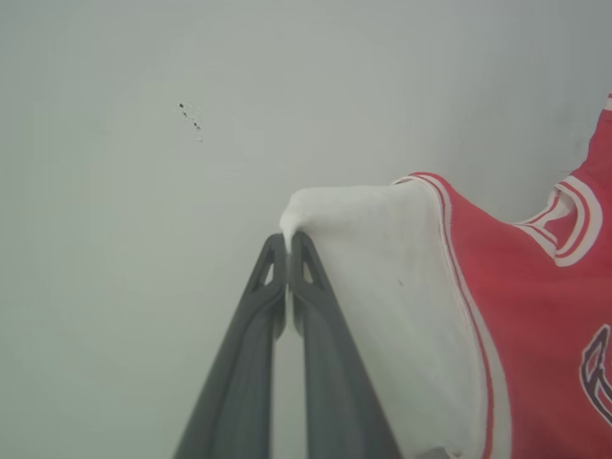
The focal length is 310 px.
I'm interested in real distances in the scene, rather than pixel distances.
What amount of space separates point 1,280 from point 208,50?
37.0 cm

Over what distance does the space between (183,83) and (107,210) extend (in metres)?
0.181

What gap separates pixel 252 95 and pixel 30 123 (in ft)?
0.823

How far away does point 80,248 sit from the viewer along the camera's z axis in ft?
1.242

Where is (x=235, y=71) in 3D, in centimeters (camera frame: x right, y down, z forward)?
(-8.7, -19.5, 37.4)

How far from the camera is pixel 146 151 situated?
0.372 metres

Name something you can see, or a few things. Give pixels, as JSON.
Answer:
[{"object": "plain pale wall", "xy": [88, 255]}]

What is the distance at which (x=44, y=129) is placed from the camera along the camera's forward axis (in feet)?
1.084

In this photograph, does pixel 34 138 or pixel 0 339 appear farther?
pixel 0 339

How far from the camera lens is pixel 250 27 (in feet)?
1.191

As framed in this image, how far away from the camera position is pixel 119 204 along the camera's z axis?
0.380 meters

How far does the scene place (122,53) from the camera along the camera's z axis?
33.2 cm

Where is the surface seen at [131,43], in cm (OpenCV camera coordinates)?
(-19.5, -20.8, 33.1)

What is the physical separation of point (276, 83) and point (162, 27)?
0.471 ft

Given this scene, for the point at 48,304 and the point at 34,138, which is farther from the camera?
the point at 48,304

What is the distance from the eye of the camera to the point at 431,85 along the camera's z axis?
46.0 centimetres

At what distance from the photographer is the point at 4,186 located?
13.04 inches

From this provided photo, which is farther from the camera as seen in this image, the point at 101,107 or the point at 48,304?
the point at 48,304
